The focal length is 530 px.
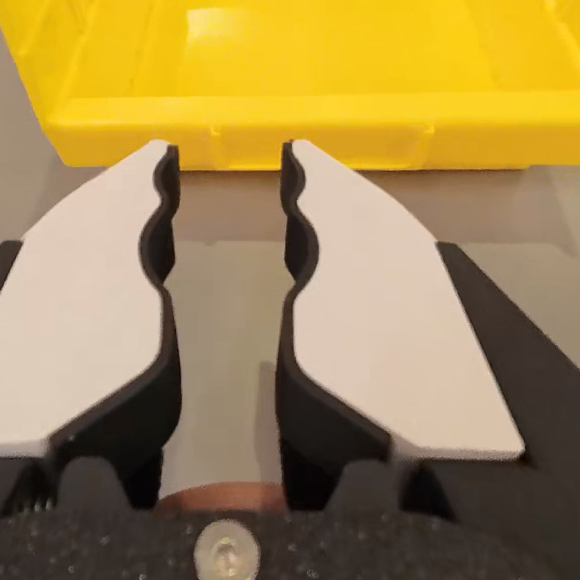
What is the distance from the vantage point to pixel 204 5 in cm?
28.9

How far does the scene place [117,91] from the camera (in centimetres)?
23.4

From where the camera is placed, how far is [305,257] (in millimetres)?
98

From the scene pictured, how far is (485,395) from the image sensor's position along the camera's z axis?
7.5cm

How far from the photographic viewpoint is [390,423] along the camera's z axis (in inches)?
2.80

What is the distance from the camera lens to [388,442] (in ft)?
0.23

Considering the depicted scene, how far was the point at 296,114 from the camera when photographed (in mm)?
180
